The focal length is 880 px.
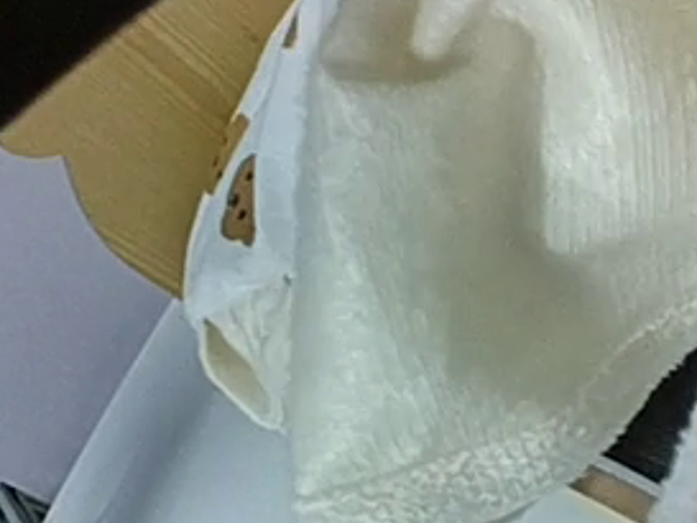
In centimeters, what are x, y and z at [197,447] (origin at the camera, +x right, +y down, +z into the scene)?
(-9.8, 11.8, 55.1)

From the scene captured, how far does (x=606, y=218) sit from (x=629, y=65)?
0.02 meters

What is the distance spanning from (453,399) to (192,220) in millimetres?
334

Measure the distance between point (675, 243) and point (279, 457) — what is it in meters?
0.42

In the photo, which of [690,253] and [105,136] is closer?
[690,253]

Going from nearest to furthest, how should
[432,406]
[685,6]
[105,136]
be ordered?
[685,6] < [432,406] < [105,136]

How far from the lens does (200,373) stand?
1.948 feet

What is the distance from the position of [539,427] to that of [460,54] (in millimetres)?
45

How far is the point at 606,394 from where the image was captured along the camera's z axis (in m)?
0.10

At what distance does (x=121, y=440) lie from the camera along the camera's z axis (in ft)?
2.05

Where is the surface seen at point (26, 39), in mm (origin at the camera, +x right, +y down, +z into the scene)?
(-28, -20, 72)

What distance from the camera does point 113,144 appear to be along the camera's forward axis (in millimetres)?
399

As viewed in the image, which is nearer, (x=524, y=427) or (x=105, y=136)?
(x=524, y=427)

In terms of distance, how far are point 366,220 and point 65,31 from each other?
0.04 metres

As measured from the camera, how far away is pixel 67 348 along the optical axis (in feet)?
2.18

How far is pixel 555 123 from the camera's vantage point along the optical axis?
0.09 meters

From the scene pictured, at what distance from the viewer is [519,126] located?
0.09 meters

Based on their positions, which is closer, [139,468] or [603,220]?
[603,220]

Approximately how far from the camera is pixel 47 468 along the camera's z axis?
67.0cm

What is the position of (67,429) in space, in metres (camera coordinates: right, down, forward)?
(-0.228, 0.129, 0.674)

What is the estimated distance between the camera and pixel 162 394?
2.028 feet

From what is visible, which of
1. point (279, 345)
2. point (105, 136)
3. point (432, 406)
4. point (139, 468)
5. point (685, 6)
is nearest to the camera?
point (685, 6)

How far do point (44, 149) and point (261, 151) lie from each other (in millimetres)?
134
